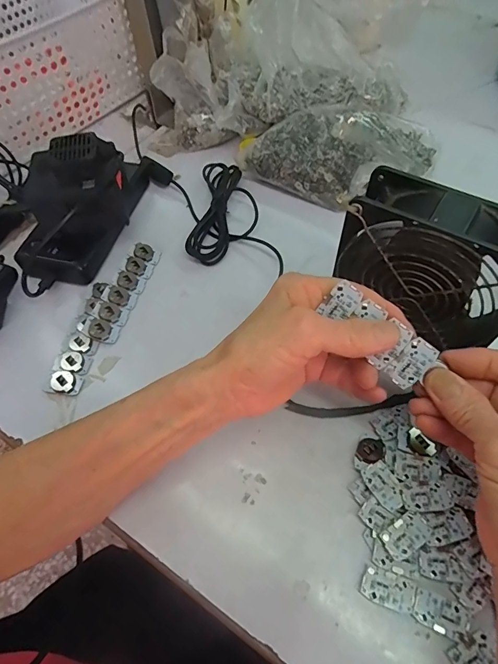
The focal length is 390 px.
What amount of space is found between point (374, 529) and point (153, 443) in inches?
5.77

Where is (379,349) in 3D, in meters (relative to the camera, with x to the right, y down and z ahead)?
(0.073, 0.010, 0.219)

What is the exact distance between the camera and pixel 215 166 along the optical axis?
17.07 inches

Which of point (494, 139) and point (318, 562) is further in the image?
point (494, 139)

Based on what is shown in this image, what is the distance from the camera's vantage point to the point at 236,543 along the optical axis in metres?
0.25

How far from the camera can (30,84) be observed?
42.8 centimetres

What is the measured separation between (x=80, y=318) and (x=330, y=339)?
0.754 ft

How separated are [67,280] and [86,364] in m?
0.09

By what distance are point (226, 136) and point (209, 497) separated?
1.306ft

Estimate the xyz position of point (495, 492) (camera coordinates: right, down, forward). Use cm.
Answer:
(11.3, 7.4, 18.0)

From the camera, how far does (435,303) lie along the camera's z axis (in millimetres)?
263

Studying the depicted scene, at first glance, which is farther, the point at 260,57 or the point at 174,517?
the point at 260,57

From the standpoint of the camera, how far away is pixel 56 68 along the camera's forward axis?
0.44 m

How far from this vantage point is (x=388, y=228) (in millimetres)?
246

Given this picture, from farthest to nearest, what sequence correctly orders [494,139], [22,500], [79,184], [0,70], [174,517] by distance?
[494,139], [0,70], [79,184], [174,517], [22,500]

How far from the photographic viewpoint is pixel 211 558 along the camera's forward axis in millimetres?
246

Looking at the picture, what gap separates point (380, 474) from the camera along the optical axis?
0.26 meters

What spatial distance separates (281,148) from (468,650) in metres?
0.41

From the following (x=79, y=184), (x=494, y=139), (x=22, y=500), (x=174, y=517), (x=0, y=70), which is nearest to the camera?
(x=22, y=500)

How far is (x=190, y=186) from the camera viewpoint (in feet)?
1.48

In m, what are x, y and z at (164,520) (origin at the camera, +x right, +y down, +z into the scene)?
(-0.055, 0.123, 0.257)

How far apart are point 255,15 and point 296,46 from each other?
0.06m
